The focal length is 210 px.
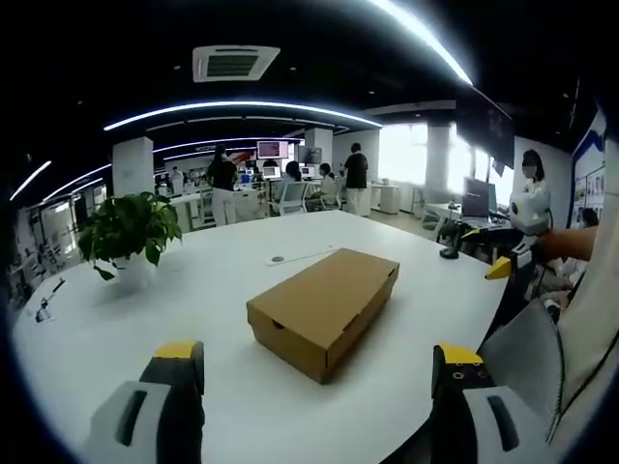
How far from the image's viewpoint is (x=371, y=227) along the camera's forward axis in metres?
1.036

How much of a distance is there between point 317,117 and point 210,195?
371.1 centimetres

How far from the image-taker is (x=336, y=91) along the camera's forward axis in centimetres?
317.1

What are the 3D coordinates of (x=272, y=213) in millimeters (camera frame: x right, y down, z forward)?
(-721, -594, 2993)

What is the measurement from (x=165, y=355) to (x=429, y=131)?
5.199 metres

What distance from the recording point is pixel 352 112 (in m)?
4.096

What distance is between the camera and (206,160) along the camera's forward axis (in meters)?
5.324

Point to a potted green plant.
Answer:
[128,237]

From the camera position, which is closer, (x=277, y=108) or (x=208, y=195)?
(x=208, y=195)

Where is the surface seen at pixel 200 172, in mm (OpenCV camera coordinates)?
(-3714, -2491, 5216)

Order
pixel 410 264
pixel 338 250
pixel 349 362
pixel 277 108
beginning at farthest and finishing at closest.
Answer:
1. pixel 277 108
2. pixel 410 264
3. pixel 338 250
4. pixel 349 362

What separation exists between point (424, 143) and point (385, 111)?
119.5 cm

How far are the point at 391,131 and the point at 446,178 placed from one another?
1961 mm

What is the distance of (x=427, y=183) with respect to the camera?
402.2 centimetres

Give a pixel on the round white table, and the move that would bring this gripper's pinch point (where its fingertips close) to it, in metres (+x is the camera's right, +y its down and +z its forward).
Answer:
(222,290), offset (-0.251, 0.049, 0.360)

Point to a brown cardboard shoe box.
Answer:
[324,309]

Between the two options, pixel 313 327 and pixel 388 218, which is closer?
pixel 313 327

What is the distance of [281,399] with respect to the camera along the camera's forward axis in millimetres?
232

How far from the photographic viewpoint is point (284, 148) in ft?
10.484

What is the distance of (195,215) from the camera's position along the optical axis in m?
2.924
